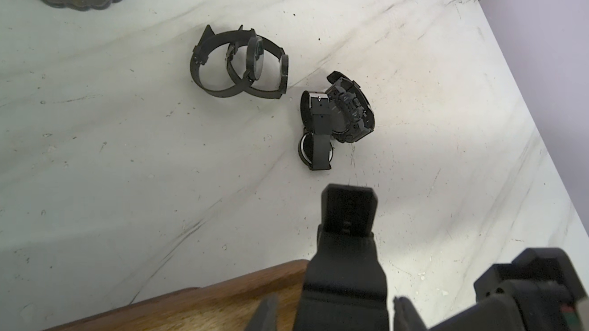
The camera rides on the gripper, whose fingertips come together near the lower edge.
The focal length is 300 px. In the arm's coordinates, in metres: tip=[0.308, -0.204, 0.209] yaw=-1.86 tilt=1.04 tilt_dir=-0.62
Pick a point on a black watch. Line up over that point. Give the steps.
Black watch: pixel (344, 253)
Spot straight below the gripper: (337, 315)
Gap right in the picture ≈ 0.004 m
Gap up in the picture ≈ 0.019 m
Picture right, in the arm's axes = (cos(yaw), sin(yaw)) = (cos(-1.86), sin(-1.86)) = (-0.285, -0.958)
Picture up, in the arm's axes = (-sin(yaw), cos(yaw)) = (0.958, -0.285)
Move = gap right × picture right + gap up × picture up = 0.004 × (-0.285, -0.958) + 0.019 × (0.958, -0.285) = (0.017, -0.009) m
Target = tip + move = (0.308, -0.204) + (0.017, -0.009) = (0.325, -0.213) m
Distance to move = √(0.017² + (-0.009)²) = 0.019 m
Lined up already (within 0.02 m)? 0.019 < 0.02, so yes
